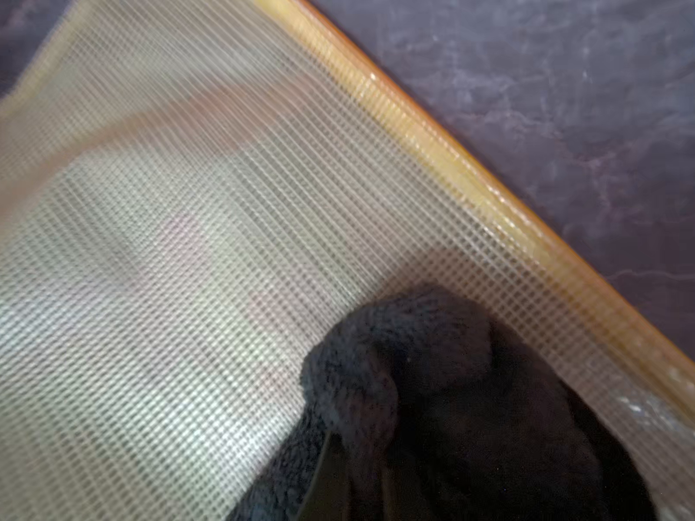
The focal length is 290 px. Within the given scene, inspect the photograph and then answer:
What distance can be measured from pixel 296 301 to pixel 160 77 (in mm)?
119

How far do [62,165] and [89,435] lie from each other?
0.374 ft

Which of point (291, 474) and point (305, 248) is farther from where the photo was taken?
point (305, 248)

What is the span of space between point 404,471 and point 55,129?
0.20 meters

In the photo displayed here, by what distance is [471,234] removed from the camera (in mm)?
107

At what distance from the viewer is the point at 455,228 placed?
108 millimetres

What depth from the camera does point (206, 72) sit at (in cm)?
13.7

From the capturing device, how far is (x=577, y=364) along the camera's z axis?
0.10m

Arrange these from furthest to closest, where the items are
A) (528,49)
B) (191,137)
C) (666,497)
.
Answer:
1. (191,137)
2. (528,49)
3. (666,497)

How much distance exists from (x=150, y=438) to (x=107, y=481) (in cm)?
2.3

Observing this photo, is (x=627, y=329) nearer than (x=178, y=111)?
Yes

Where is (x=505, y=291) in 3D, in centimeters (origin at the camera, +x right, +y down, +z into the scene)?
(5.8, 1.0, 10.2)

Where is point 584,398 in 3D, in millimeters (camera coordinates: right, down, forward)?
(81, 44, 94)

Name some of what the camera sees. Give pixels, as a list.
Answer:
- dark grey cloth (363, 360)

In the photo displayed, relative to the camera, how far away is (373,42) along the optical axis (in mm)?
123

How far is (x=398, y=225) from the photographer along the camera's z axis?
0.367 feet

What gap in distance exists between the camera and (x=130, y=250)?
13.2cm

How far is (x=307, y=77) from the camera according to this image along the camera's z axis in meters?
0.13
